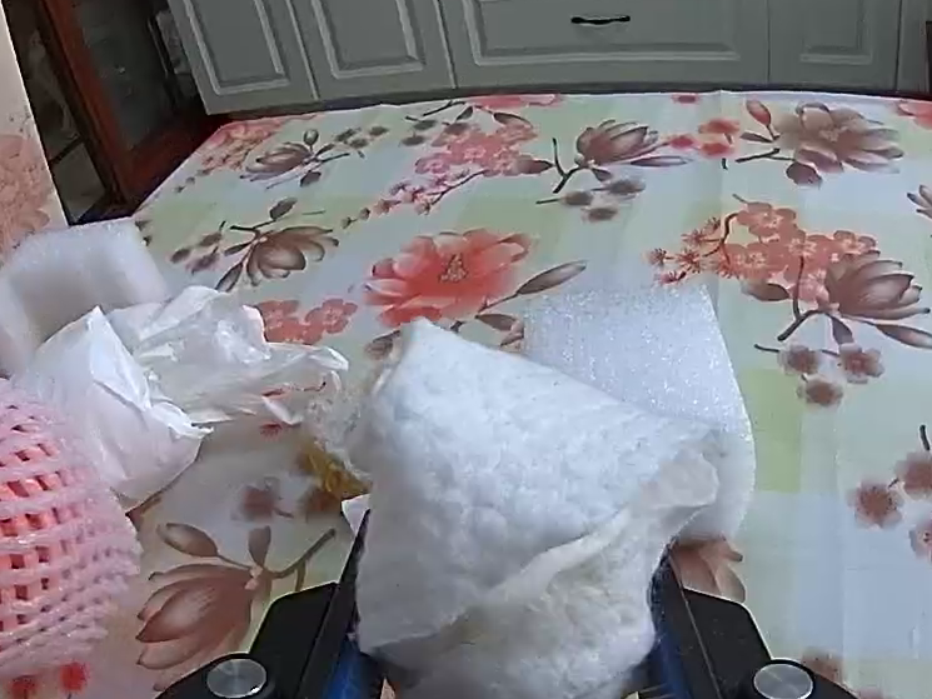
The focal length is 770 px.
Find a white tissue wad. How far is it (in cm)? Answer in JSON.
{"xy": [524, 500], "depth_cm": 8.7}
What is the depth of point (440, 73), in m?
1.763
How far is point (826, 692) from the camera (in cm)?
7.5
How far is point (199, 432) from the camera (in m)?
0.263
